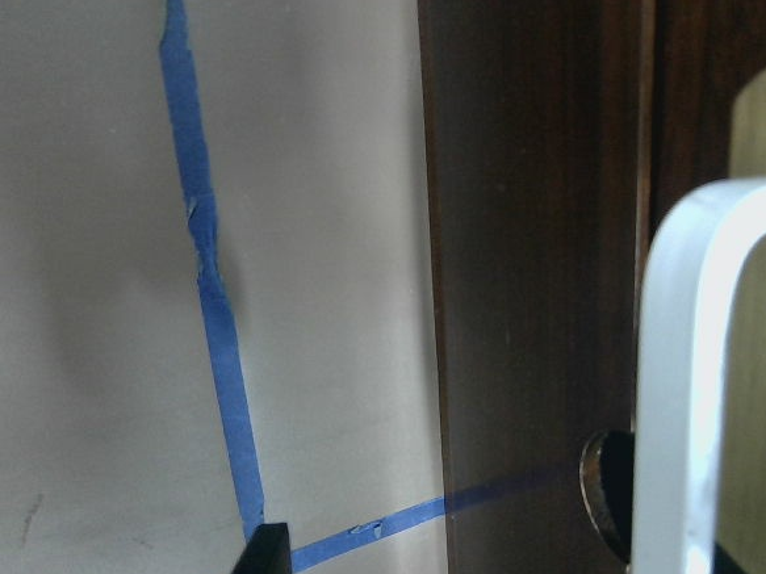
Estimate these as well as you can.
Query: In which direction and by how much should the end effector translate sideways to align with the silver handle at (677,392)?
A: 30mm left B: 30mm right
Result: B
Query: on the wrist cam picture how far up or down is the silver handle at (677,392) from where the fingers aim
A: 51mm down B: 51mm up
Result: B
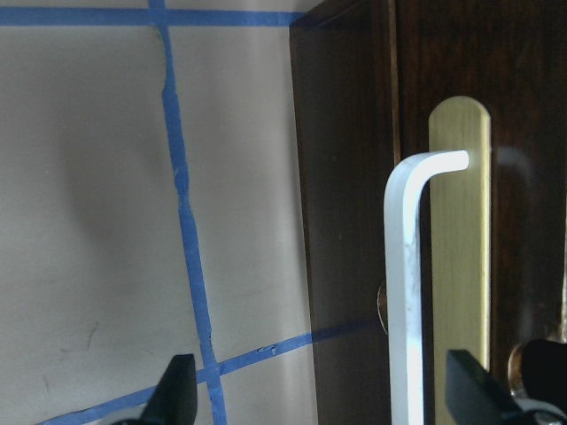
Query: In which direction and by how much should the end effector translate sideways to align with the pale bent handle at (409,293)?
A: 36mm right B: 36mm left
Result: A
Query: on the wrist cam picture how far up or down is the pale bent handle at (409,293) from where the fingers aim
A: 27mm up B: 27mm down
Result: A
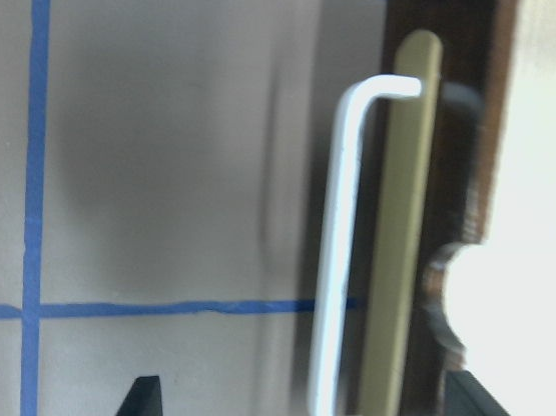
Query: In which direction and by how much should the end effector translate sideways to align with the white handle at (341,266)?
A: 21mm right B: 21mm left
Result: A
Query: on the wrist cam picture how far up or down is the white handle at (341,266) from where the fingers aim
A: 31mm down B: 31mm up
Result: B
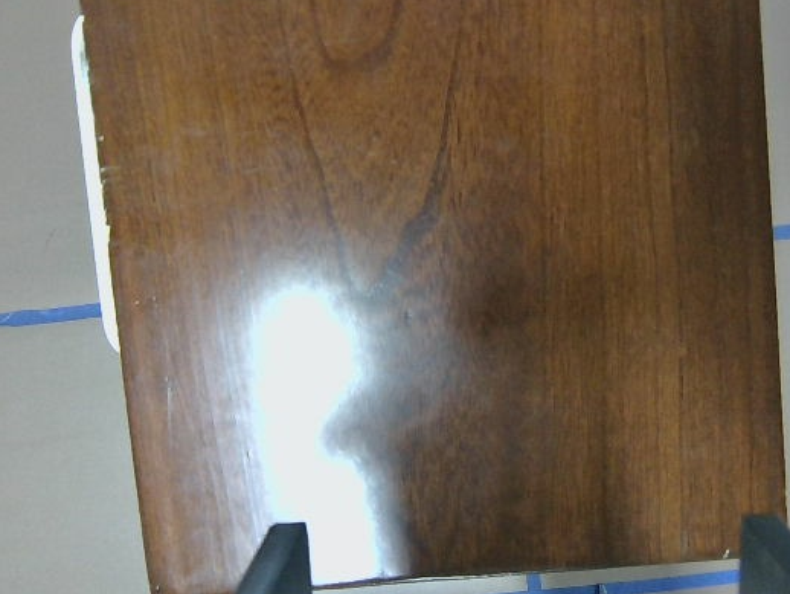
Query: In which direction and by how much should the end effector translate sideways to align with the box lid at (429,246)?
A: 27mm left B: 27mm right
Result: A
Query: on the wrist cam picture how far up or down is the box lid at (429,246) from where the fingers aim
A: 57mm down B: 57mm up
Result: B
